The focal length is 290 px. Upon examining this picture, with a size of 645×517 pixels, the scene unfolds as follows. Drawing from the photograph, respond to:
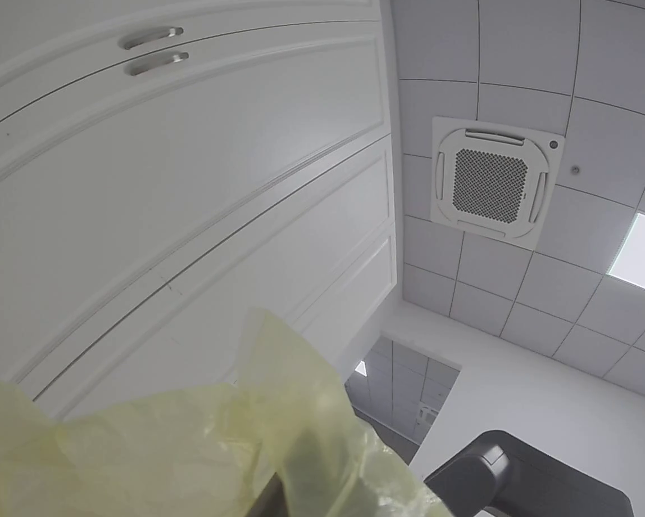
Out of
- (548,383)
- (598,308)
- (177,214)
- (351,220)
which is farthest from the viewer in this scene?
(548,383)

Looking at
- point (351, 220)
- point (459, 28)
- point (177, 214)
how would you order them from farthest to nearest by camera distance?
point (459, 28)
point (351, 220)
point (177, 214)

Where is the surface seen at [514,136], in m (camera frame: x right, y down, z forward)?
(1.165, -0.762, 1.504)

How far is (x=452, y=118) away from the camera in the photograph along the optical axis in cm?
174.0

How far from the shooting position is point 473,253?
88.25 inches

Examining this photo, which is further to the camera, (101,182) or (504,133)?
(504,133)

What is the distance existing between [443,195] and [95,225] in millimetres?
2186

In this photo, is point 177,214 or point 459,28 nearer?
point 177,214

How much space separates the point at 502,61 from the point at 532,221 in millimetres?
1056

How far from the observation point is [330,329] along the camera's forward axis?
1.113 metres

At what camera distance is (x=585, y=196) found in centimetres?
137.1

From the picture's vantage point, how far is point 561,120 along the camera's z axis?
1.264 m

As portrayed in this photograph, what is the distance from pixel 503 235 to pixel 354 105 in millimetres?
1690

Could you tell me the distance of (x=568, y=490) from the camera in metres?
0.120

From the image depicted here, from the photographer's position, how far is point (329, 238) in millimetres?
934

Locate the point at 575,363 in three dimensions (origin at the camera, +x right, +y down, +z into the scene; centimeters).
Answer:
(232.2, 93.6, 200.5)

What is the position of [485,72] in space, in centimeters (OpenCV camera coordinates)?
(95.7, -112.8, 142.6)

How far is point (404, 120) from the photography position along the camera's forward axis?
200.3 centimetres

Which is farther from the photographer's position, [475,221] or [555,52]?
[475,221]

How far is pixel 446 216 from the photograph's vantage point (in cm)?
220.3

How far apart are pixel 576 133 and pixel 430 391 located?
3850 millimetres

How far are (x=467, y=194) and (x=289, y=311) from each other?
1701 mm

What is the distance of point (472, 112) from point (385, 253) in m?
1.197
